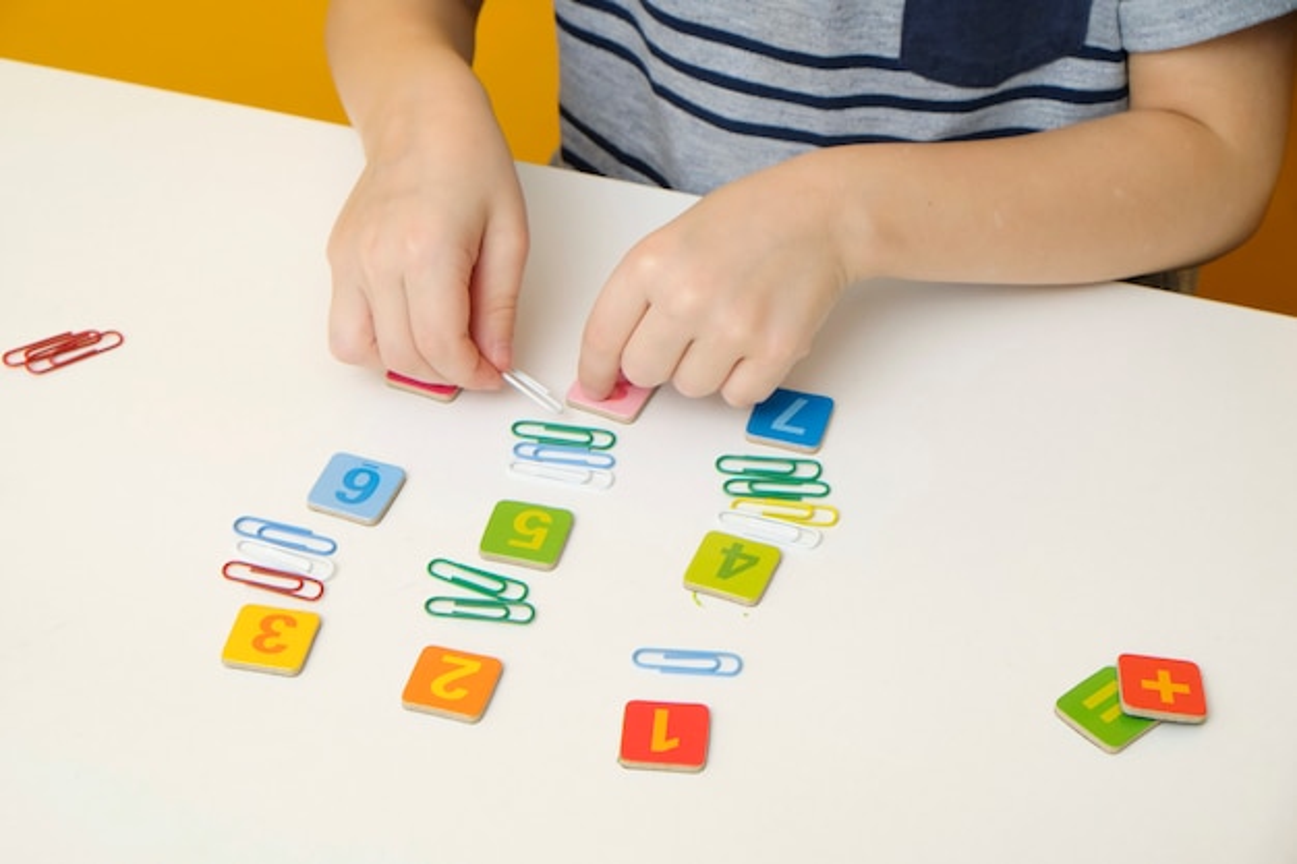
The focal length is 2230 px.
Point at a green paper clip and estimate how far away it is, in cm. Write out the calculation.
Location: (775, 487)
Edges: (724, 485), (831, 490)
Apparent span = sqrt((831 - 724)^2 + (490 - 485)^2) = 107 px
Physical span: about 2.9 cm
Distance = focal length * physical span / apparent span = 2230 * 2.9 / 107 = 60.4 cm
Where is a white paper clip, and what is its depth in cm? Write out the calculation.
Location: (769, 529)
Edges: (717, 516), (819, 541)
Apparent span = sqrt((819 - 717)^2 + (541 - 516)^2) = 105 px
Physical span: about 2.7 cm
Distance = focal length * physical span / apparent span = 2230 * 2.7 / 105 = 57.3 cm
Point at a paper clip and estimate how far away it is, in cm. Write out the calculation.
Location: (688, 661)
Edges: (630, 657), (742, 666)
Apparent span = sqrt((742 - 630)^2 + (666 - 657)^2) = 112 px
Physical span: about 2.8 cm
Distance = focal length * physical span / apparent span = 2230 * 2.8 / 112 = 55.8 cm
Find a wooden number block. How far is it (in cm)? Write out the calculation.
Location: (732, 568)
Edges: (688, 566), (777, 566)
Apparent span = 777 - 688 = 89 px
Physical span: about 2.3 cm
Distance = focal length * physical span / apparent span = 2230 * 2.3 / 89 = 57.6 cm
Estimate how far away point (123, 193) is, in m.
0.711
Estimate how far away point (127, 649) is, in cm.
55.3
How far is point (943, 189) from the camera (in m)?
0.658
